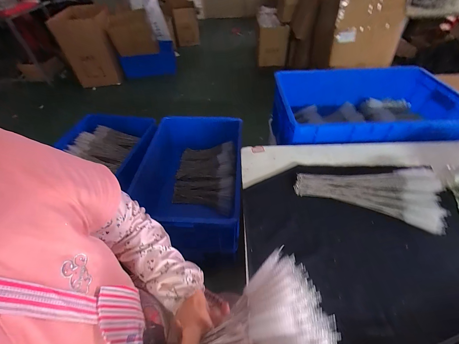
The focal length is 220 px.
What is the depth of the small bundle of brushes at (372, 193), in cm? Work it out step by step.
Edges: (296, 174), (446, 217)
Actual size ≈ 36.2 cm
Apparent size = sqrt((446 - 296)^2 + (217 - 174)^2) = 156 px
Distance = focal length * actual size / apparent size = 220 * 36.2 / 156 = 51.1 cm
